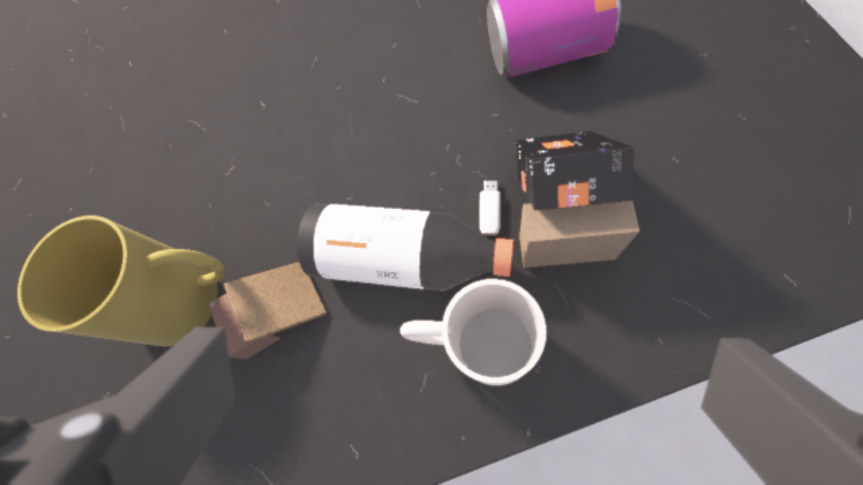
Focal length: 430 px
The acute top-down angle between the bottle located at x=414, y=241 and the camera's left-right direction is 8°.
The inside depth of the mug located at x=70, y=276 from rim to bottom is 4.2 in.
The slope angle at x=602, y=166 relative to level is 39°.
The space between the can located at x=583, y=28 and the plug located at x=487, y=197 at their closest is 4.3 in.
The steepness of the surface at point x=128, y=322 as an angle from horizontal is 90°.
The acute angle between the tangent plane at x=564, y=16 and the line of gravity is 52°.
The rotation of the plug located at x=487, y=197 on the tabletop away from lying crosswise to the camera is 87°.
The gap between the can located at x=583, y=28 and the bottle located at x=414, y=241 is 6.3 in.
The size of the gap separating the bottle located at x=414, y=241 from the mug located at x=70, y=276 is 2.9 in.
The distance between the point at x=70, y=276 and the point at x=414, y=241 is 11.6 in.
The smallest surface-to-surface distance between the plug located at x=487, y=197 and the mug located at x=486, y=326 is 2.6 in.
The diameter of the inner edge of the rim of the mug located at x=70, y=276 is 3.3 in.
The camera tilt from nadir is 21°.
